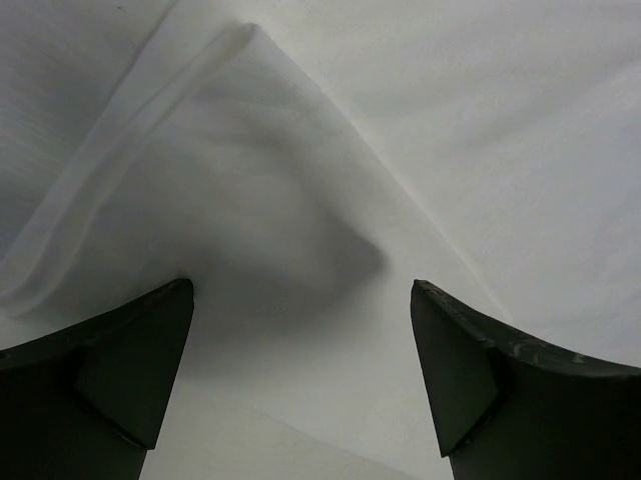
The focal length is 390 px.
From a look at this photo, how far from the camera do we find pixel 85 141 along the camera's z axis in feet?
0.390

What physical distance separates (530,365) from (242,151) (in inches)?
4.07

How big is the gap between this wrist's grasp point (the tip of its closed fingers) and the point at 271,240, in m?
0.021

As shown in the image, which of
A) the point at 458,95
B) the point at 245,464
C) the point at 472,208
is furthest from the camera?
the point at 245,464

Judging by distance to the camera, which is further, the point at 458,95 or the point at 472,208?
the point at 472,208

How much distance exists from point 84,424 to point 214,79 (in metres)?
0.099

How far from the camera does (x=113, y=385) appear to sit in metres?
0.094

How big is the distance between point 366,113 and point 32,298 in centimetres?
13.4

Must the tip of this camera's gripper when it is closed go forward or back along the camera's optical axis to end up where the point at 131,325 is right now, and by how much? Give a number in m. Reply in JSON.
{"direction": "back", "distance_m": 0.047}

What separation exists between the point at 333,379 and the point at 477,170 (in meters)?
0.119

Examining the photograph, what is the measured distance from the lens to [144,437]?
111 millimetres

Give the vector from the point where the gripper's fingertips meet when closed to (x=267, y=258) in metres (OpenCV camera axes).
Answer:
(-0.012, -0.011, 0.005)

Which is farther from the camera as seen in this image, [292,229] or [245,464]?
[245,464]

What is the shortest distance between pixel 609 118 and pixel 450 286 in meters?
0.100

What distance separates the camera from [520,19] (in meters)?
0.138

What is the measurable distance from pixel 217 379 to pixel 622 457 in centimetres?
15.4

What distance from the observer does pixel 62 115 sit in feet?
0.374

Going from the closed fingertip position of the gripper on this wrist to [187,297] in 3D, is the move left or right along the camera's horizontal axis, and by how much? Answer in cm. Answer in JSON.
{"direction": "left", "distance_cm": 4.1}

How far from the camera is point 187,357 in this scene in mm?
166

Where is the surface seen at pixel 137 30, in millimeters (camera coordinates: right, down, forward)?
(-49, -60, 110)

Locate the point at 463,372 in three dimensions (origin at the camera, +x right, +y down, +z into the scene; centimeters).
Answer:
(3.7, 3.1, 9.5)

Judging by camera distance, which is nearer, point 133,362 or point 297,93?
point 133,362

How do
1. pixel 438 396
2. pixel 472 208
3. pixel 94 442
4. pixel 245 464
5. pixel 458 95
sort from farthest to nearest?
pixel 245 464
pixel 472 208
pixel 458 95
pixel 438 396
pixel 94 442

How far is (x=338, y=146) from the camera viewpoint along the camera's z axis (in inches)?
5.55

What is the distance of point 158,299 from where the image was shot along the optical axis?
0.396 ft

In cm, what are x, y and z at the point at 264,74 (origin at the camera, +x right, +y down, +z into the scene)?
(-1.5, -5.4, 12.4)

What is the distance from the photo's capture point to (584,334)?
0.788 ft
